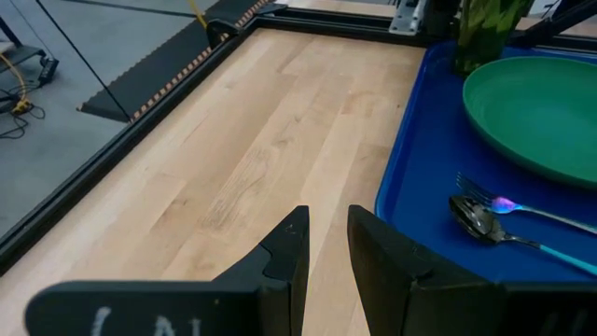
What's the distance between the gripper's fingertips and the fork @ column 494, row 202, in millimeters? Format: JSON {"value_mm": 300}
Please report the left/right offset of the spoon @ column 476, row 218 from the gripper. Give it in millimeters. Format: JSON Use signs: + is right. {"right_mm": 161}
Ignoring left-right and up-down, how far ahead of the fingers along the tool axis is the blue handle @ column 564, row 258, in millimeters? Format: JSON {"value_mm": 141}
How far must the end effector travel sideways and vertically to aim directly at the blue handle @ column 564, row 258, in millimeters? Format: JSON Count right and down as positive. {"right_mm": 238, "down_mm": 118}
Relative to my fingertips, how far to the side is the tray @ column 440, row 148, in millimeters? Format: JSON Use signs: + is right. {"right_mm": 169}
